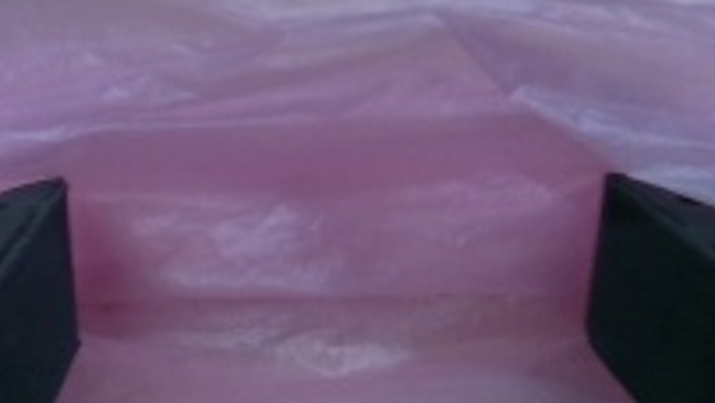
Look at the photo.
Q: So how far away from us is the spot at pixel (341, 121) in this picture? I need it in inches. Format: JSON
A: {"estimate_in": 5}
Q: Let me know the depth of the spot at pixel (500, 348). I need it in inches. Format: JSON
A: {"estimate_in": 4}
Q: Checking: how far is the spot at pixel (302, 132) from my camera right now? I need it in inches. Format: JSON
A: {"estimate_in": 4}
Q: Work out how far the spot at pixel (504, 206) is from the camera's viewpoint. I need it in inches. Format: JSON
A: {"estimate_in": 4}
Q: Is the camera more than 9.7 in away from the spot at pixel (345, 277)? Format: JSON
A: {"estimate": false}
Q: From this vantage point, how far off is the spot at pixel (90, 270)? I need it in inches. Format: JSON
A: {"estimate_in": 4}
